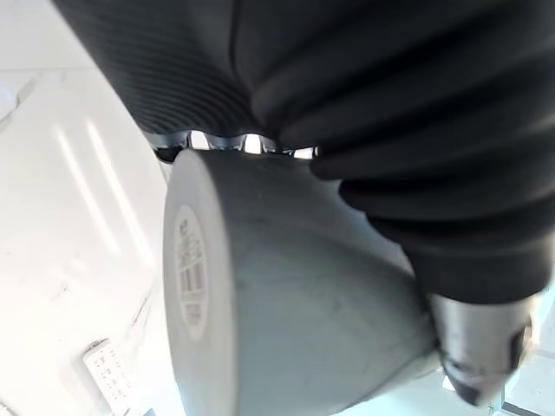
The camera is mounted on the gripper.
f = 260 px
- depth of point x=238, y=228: 2.6 inches
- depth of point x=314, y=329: 2.7 inches
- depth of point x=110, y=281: 23.9 inches
